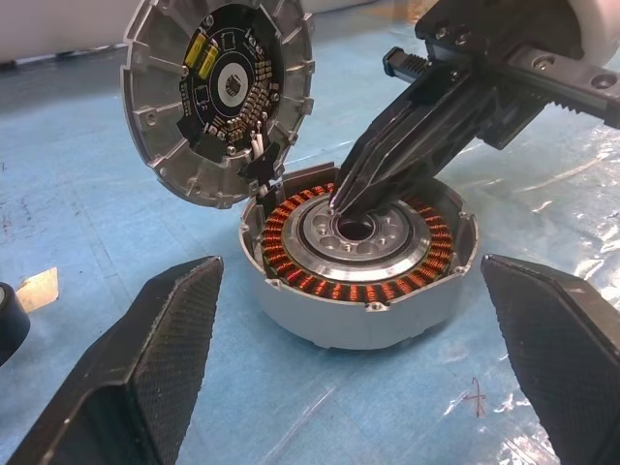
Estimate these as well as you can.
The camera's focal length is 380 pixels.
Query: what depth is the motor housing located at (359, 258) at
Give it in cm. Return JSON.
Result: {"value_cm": 14}
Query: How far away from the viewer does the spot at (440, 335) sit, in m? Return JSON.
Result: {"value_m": 0.15}
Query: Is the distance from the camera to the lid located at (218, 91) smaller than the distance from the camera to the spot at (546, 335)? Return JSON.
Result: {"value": false}
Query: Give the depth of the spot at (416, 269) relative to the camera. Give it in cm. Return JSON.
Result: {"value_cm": 14}
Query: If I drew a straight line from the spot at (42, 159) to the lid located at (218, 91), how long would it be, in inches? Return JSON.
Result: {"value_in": 9}
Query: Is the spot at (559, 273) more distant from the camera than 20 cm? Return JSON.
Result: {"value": false}
